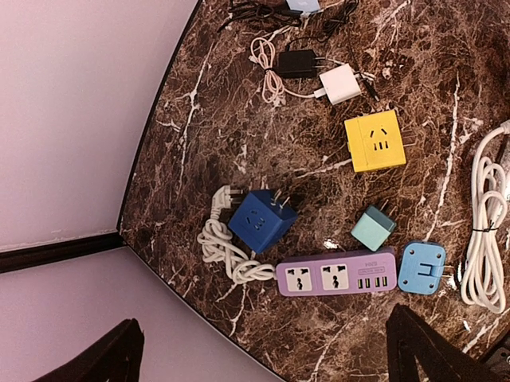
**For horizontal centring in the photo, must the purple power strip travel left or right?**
left

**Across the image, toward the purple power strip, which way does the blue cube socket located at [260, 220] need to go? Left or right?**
right

